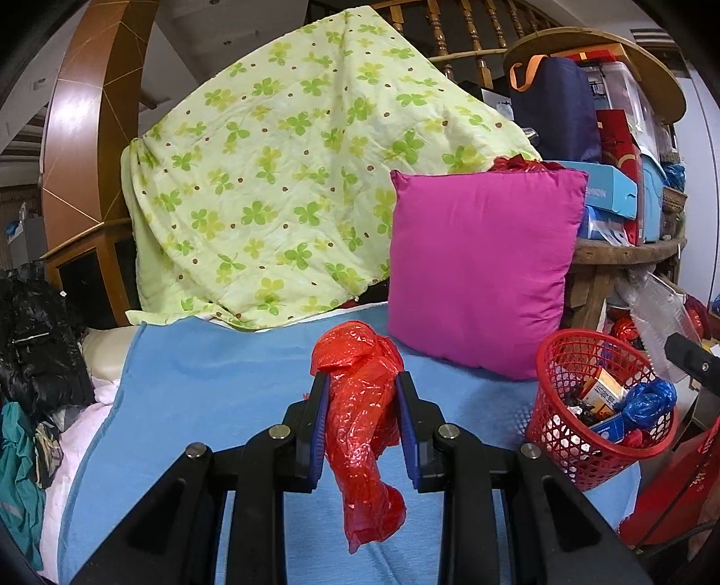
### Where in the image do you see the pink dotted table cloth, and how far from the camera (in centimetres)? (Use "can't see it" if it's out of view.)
can't see it

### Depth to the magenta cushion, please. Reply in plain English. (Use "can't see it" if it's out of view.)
40.5 cm, roughly.

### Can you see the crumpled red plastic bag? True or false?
true

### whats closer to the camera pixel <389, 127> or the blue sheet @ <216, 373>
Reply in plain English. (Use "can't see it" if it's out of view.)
The blue sheet @ <216, 373>, by the look of it.

